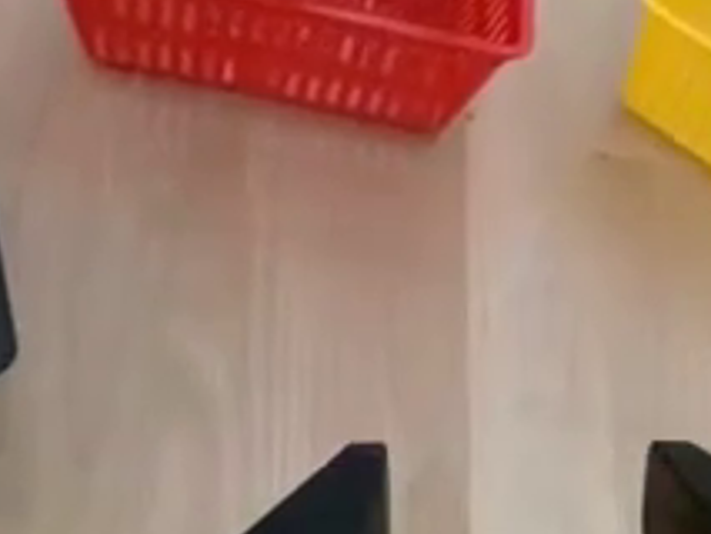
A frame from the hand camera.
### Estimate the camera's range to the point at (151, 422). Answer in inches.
11.8 inches

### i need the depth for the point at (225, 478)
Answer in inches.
11.6 inches

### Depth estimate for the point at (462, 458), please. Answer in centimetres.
31.2 centimetres

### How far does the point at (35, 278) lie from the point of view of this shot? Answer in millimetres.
316 millimetres

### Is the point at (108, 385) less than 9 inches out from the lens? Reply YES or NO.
NO

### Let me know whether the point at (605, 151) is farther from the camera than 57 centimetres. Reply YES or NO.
NO

